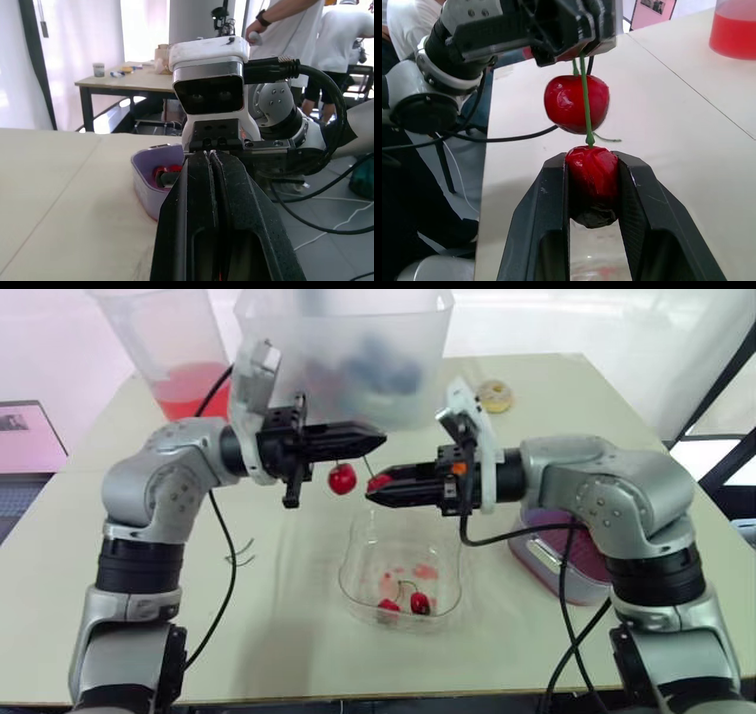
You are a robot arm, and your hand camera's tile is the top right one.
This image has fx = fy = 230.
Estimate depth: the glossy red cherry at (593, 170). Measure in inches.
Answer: Roughly 3 inches.
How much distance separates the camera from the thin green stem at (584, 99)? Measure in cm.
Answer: Maybe 9 centimeters.
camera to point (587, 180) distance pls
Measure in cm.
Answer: About 8 centimeters from the camera.
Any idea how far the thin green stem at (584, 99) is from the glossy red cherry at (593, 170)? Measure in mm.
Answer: 29 millimeters
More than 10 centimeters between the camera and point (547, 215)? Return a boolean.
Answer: False
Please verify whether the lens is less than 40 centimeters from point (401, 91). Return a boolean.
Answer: True
